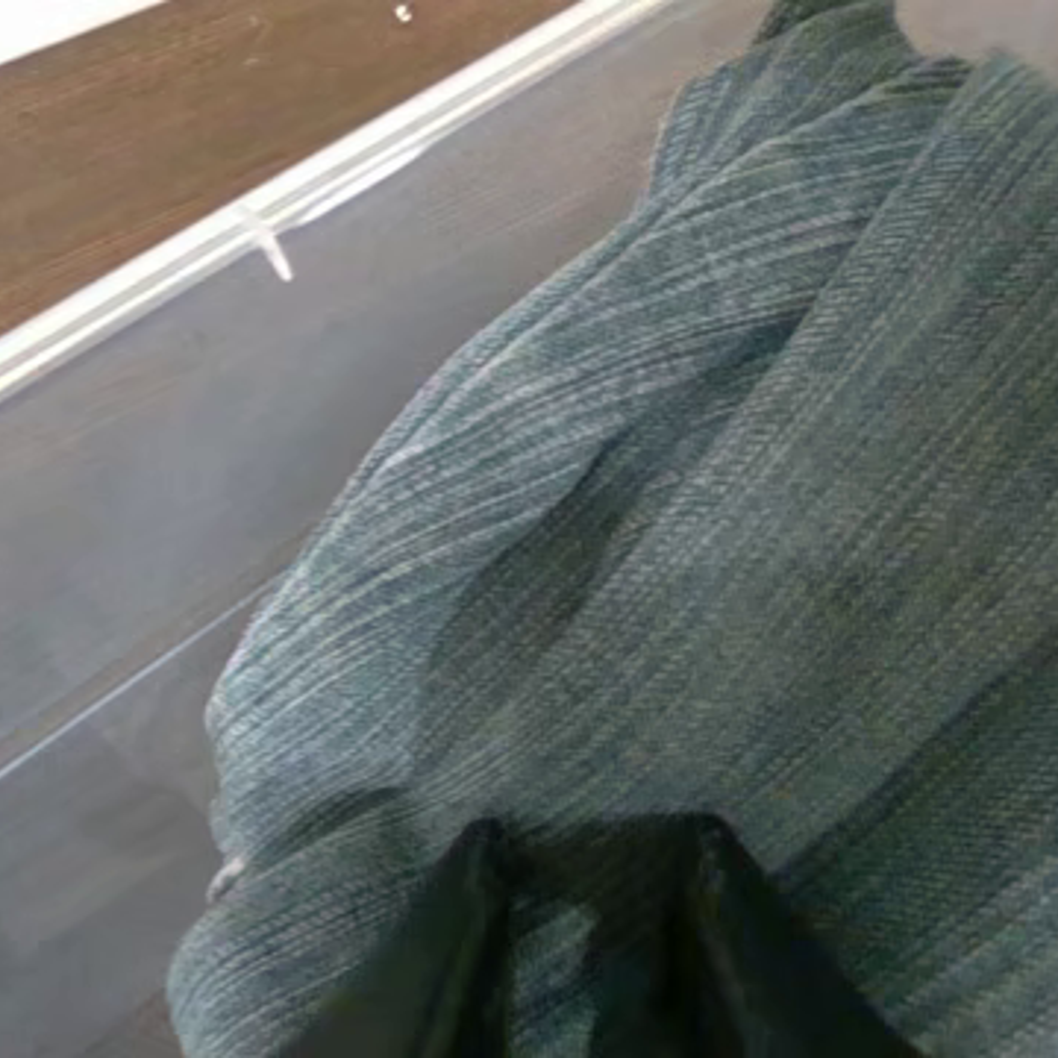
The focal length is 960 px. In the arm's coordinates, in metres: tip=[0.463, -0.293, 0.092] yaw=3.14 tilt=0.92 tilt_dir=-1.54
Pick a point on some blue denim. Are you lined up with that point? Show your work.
Blue denim: at (944, 530)
Spot straight below the gripper: (618, 937)
Offset right in the picture ≈ 0.033 m
Offset up in the picture ≈ 0.026 m
Picture right, in the arm's axes = (cos(yaw), sin(yaw)) = (cos(3.14), sin(3.14)) = (-1.000, 0.002)
Picture up, in the arm's axes = (-sin(yaw), cos(yaw)) = (-0.002, -1.000)
Move = offset right × picture right + offset up × picture up = 0.033 × (-1.000, 0.002) + 0.026 × (-0.002, -1.000) = (-0.033, -0.026) m
New position = tip + move = (0.463, -0.293) + (-0.033, -0.026) = (0.430, -0.319) m
Distance to move = √((-0.033)² + (-0.026)²) = 0.042 m
Lined up (within 0.02 m)? 0.042 ≥ 0.02, so no
